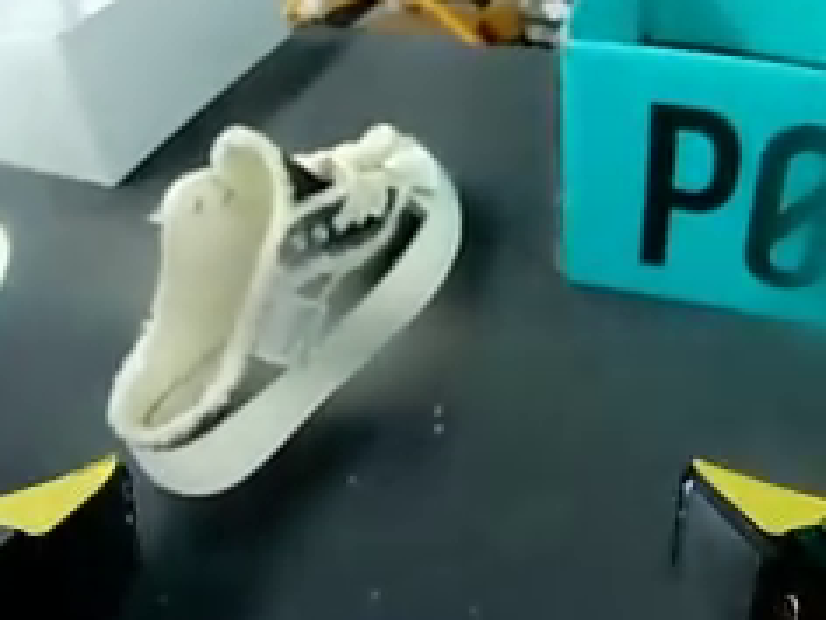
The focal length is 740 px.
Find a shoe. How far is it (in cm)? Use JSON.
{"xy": [302, 264], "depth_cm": 35.5}
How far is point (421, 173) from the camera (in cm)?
44.3
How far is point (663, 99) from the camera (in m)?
0.333
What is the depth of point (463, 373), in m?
0.387
